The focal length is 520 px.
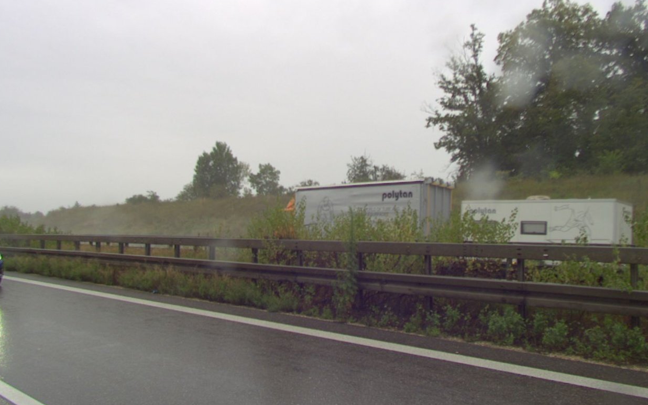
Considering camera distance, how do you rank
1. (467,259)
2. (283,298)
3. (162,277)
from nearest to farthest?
(467,259)
(283,298)
(162,277)

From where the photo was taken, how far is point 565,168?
128 feet

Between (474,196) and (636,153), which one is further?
(636,153)

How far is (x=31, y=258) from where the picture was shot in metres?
16.6

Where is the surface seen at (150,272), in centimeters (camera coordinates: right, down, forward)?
(-398, 157, 1192)

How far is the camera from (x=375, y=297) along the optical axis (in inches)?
330

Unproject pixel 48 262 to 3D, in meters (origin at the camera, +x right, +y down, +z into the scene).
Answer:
(-8.20, 1.73, 15.44)

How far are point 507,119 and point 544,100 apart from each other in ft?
12.1

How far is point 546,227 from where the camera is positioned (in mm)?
18816

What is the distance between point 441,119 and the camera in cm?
5401

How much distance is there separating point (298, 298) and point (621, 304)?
489 centimetres

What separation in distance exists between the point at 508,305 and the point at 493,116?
4501cm

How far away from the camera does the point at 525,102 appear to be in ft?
173

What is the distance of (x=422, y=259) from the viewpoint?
26.9ft

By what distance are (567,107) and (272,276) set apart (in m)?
44.1

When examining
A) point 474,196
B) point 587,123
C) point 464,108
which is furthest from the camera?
point 464,108

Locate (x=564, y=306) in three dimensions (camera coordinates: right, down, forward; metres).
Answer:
(2.82, 1.19, 6.12)

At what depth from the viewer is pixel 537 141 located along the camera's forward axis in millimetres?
51308

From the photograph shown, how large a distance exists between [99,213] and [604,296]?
270 feet

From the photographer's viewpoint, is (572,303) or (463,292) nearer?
(572,303)

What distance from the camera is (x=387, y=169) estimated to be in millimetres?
72293

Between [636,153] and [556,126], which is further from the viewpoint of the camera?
[556,126]

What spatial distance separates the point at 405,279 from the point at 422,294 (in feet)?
1.09
